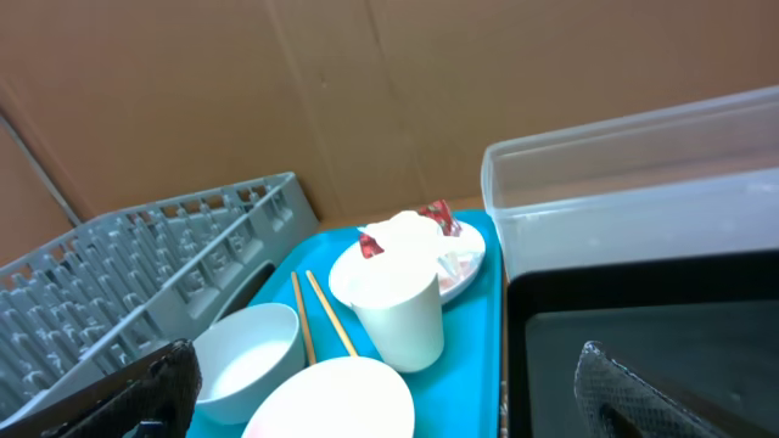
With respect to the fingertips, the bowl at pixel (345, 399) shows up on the left side of the frame.
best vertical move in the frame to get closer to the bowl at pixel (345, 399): down
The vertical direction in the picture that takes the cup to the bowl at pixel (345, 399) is down.
